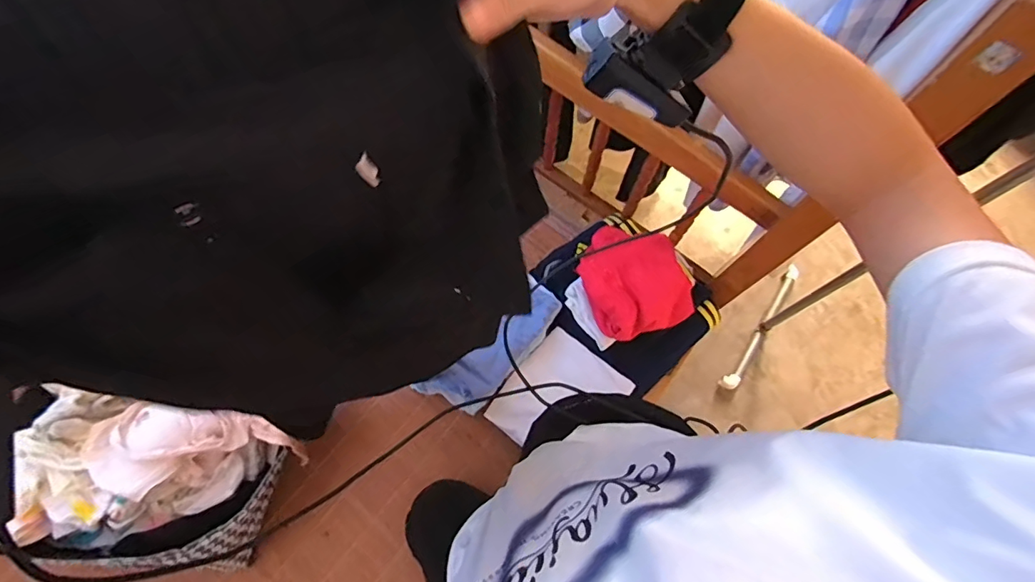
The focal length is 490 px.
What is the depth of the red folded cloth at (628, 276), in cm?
91.1
